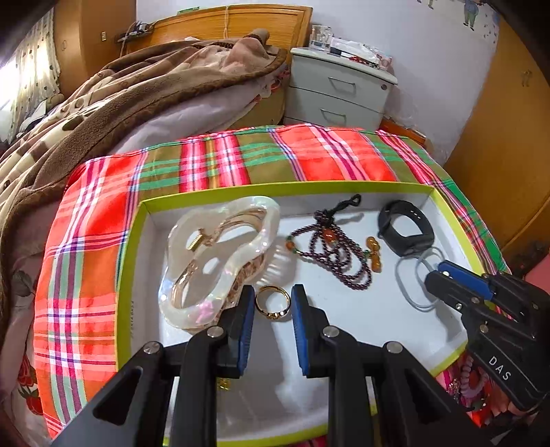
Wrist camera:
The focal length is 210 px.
[request] Please tell me the depth of the grey nightstand at (340, 93) as seen from the camera. Answer in cm.
[reply] 62.6 centimeters
[request] So which is further, the surface at (106, 165) or the surface at (133, 229)?
[reply] the surface at (106, 165)
[request] Of the surface at (120, 349) and the surface at (92, 244), which has the smaller depth?
[reply] the surface at (120, 349)
[request] What's the distance to the surface at (431, 151) from the camera position, in cm?
[reply] 87.9 centimeters
